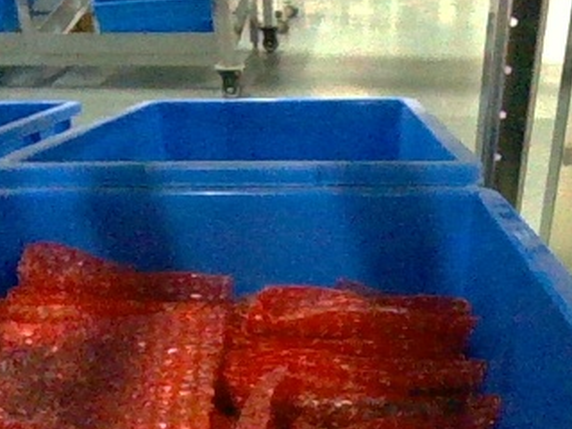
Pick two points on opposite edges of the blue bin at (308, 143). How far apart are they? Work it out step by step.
Actual size ≈ 35.2 cm
Edges: (38, 143), (462, 143)
Apparent size = 462 - 38 = 424 px
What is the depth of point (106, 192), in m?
0.482
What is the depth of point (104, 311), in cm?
43.7
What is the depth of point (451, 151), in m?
0.559
